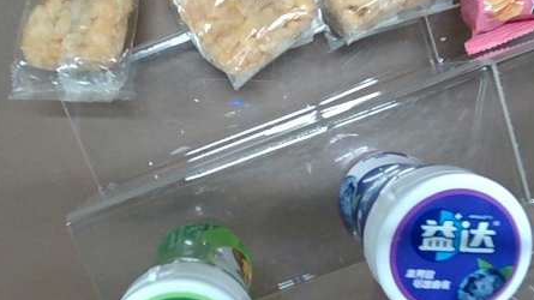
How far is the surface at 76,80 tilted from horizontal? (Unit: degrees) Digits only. 17
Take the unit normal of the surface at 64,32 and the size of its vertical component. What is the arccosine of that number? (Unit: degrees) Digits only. 29
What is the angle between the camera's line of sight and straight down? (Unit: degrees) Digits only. 5
